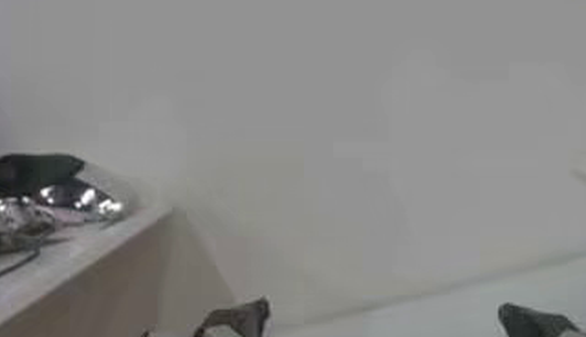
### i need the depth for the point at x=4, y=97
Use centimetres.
85

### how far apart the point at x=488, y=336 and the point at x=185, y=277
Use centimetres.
42

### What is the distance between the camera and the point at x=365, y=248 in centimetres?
75

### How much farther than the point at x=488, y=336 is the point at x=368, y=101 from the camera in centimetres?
13

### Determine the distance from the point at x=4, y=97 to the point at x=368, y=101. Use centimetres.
49

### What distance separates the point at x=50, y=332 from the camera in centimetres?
90

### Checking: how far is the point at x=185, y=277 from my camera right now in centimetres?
83

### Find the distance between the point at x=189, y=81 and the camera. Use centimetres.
77

